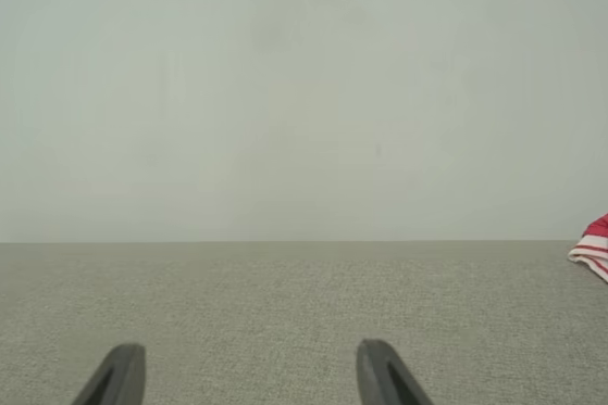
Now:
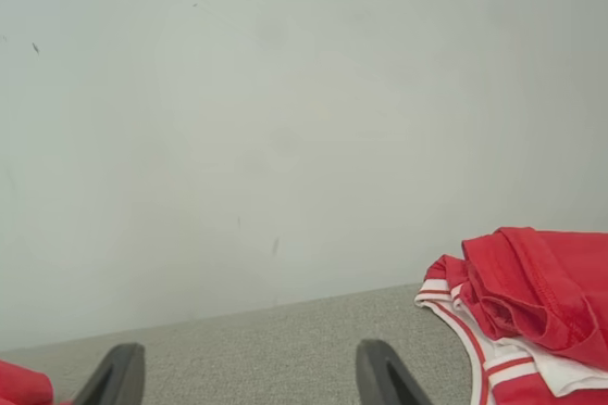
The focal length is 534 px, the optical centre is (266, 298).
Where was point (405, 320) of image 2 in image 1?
[557, 272]
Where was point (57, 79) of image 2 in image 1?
out of view
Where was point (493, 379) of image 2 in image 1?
out of view
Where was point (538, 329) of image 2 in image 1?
out of view
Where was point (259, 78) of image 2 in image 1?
[435, 4]
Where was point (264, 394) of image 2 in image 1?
[412, 314]
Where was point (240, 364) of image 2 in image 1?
[385, 284]
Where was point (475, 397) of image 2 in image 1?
out of view
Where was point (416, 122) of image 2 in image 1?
[592, 73]
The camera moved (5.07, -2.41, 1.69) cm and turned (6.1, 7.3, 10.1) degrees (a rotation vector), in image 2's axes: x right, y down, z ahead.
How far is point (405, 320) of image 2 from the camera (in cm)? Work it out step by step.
In image 1: (557, 272)
Lens distortion: small
With the camera's turn undone = (557, 272) rotated by (-6.1, -7.3, -10.1) degrees = (470, 287)
Shift in x = 470 − 405 = 65 px
Pixels from centre = 470 − 266 = 204 px
Depth = (focal length × move right − pixels from centre × move ahead) ÷ shift = (534 × 5.07 − 204 × 1.69) ÷ 65 = (2707.38 − 344.76) ÷ 65 = 2362.62 ÷ 65 = 36.3 cm
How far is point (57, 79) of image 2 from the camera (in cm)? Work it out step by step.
In image 1: out of view, so can't triangulate
Estimated depth ≈ 51.2 cm
